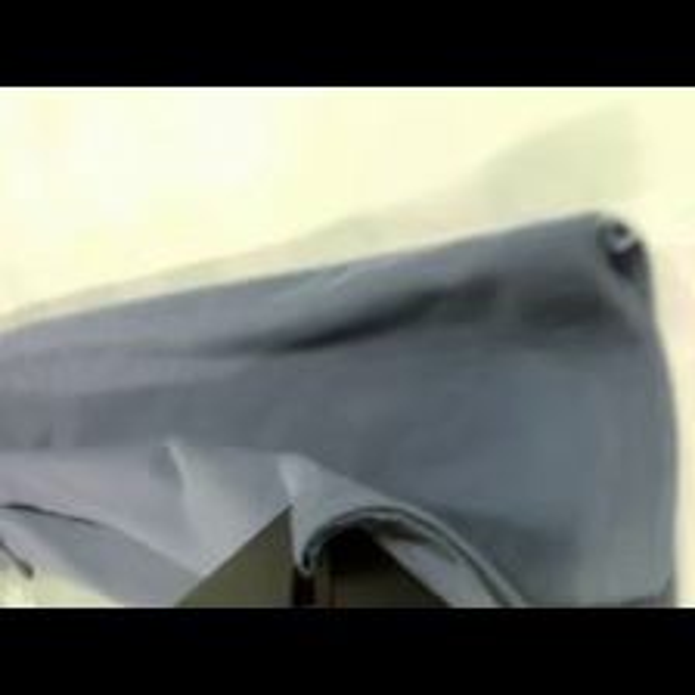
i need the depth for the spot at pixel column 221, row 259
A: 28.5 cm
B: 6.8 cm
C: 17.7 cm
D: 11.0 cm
A

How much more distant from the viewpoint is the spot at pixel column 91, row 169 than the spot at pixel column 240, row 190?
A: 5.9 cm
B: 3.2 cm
A

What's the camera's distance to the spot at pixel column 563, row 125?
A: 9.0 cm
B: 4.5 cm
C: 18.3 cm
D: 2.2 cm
C

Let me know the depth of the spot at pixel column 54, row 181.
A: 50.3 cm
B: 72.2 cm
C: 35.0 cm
C

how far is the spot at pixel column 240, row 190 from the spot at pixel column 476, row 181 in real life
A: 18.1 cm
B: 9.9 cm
B

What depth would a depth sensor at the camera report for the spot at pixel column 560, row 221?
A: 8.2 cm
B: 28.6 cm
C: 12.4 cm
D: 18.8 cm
D

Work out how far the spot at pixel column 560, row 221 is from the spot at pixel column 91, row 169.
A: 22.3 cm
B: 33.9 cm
A

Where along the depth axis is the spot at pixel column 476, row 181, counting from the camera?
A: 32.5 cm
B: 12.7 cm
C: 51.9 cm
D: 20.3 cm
D

